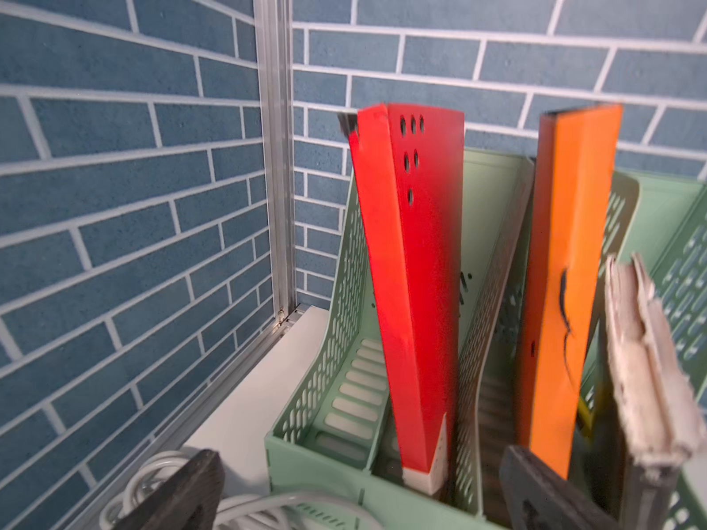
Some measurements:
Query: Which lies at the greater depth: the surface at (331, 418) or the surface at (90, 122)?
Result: That's the surface at (331, 418).
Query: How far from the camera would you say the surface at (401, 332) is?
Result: Approximately 16.5 centimetres.
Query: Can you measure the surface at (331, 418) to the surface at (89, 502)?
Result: Roughly 25.2 centimetres in a straight line.
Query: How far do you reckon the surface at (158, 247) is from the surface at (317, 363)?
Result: 19.9 centimetres or so.
